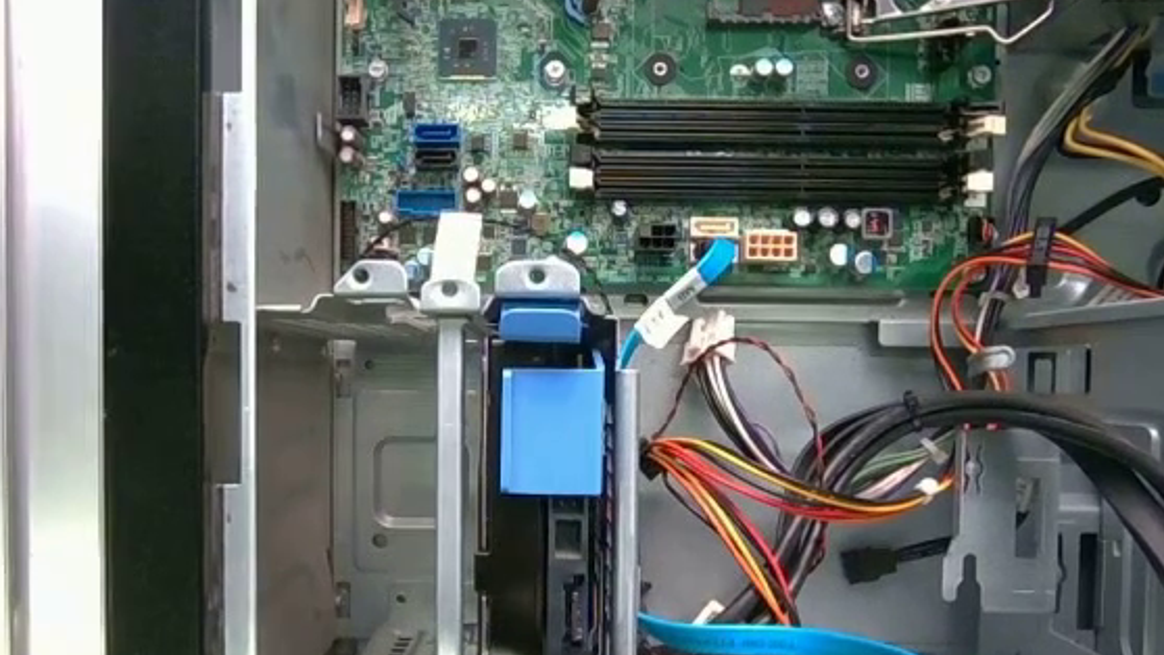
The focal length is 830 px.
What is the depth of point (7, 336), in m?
0.33
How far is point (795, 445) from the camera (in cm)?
32.1
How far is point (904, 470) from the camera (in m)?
0.30
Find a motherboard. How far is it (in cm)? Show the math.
Pixel: (620, 76)
Edge pixels: (338, 89), (996, 89)
Size in the image = 996 - 338 = 658 px
Real size ≈ 24.4 cm
Distance = focal length * real size / size in the image = 830 * 24.4 / 658 = 30.8 cm
